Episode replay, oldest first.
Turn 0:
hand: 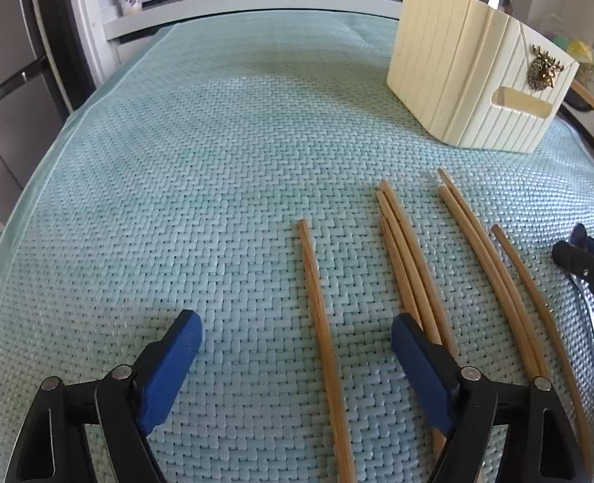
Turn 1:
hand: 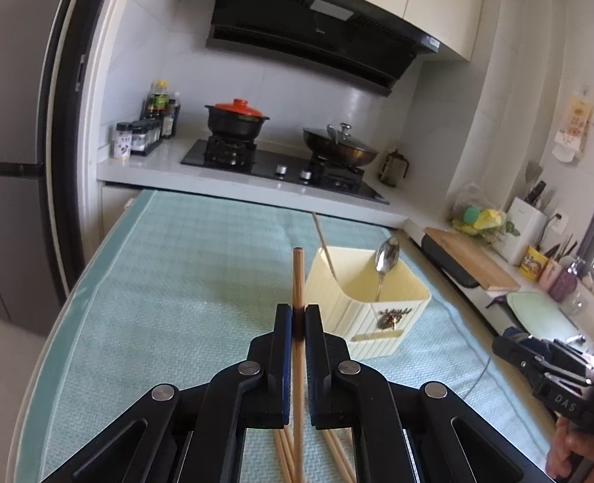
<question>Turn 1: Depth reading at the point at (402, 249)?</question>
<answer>Roughly 32.7 inches</answer>
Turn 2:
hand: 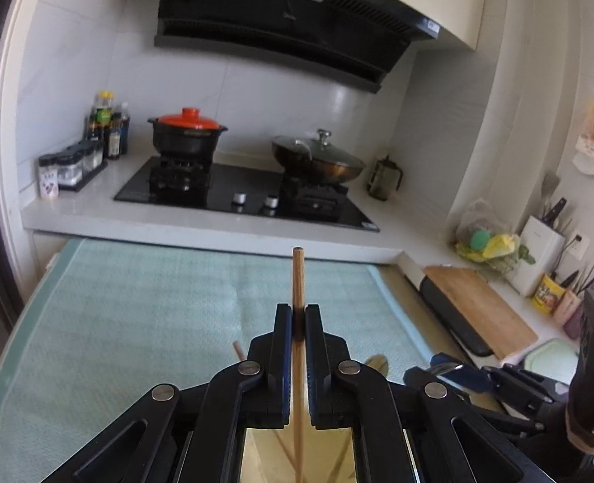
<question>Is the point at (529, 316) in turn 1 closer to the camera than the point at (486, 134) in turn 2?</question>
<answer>Yes</answer>
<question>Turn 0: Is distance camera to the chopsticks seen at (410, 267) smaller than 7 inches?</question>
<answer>Yes</answer>
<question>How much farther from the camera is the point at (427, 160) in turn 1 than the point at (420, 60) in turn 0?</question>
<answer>38.4 inches</answer>
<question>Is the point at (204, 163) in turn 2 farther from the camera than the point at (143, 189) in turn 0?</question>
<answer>Yes</answer>
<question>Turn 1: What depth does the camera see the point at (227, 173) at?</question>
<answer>Roughly 31.9 inches</answer>
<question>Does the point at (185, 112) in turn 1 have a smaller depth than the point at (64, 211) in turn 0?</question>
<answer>No</answer>
